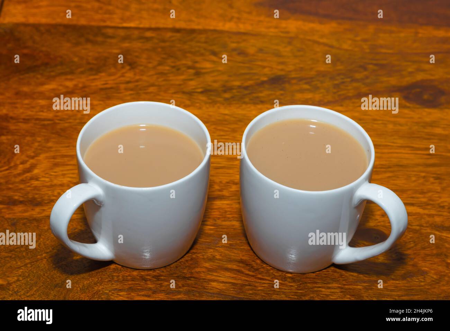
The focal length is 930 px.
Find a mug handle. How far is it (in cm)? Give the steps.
Location: (394, 218)
Edge pixels: (357, 261), (393, 191)
Size in the image = √((393 - 357)² + (261 - 191)²) = 79 px
True size ≈ 5.1 cm
Distance from the camera = focal length · true size / size in the image = 930 · 5.1 / 79 = 60.0 cm
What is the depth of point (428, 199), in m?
0.713
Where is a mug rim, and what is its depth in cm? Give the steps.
Location: (144, 188)
Edge pixels: (76, 145), (208, 148)
Size in the image = √((208 - 76)² + (148 - 145)²) = 132 px
True size ≈ 8.8 cm
Distance from the camera = focal length · true size / size in the image = 930 · 8.8 / 132 = 62.0 cm
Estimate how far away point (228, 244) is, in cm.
68.1
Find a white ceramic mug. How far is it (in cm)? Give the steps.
Location: (136, 206)
Edge pixels: (112, 259), (171, 105)
Size in the image = √((171 - 112)² + (259 - 105)²) = 165 px
True size ≈ 11.1 cm
Distance from the camera = focal length · true size / size in the image = 930 · 11.1 / 165 = 62.6 cm
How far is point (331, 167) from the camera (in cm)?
63.5
